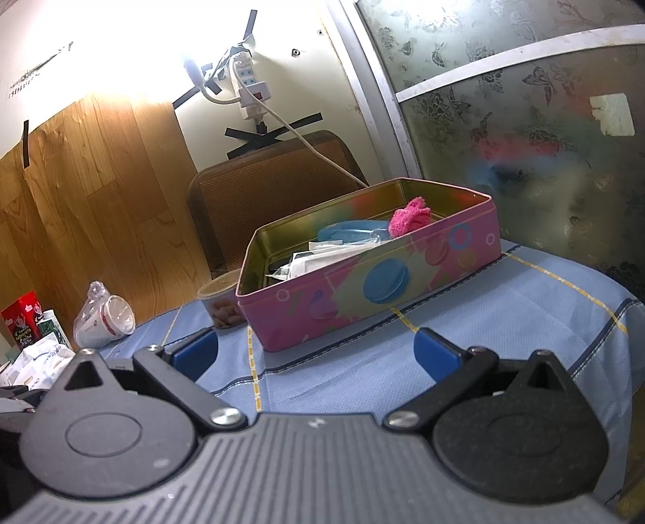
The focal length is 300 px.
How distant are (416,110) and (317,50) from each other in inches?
10.87

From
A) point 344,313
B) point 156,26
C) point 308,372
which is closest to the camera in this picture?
point 308,372

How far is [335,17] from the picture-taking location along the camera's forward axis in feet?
1.743

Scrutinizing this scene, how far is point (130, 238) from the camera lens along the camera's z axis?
21.64 inches

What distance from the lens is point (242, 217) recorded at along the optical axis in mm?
574

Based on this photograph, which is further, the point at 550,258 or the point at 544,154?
the point at 544,154

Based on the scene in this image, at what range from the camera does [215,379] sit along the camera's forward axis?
26.8cm

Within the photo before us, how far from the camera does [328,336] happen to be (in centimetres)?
27.8

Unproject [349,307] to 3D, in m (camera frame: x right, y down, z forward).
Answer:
(0.033, 0.047, 0.277)

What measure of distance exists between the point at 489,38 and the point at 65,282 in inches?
36.95

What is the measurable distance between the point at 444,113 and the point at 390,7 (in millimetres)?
245

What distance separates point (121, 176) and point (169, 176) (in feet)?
0.365

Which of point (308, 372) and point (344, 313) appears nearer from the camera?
point (308, 372)

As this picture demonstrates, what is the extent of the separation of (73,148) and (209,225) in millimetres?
377

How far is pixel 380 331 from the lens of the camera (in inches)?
10.09

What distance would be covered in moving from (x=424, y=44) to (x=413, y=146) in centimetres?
23.7

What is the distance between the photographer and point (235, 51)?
1.607ft

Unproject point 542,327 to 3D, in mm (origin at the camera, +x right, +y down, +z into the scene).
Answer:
(174, 54, 175)

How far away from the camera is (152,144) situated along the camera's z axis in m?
0.518

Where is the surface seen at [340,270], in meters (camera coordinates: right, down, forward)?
(0.023, 0.012, 0.264)

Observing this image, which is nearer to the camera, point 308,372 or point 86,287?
point 308,372

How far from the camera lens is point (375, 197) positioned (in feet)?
1.775

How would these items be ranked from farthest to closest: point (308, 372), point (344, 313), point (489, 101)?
point (489, 101), point (344, 313), point (308, 372)
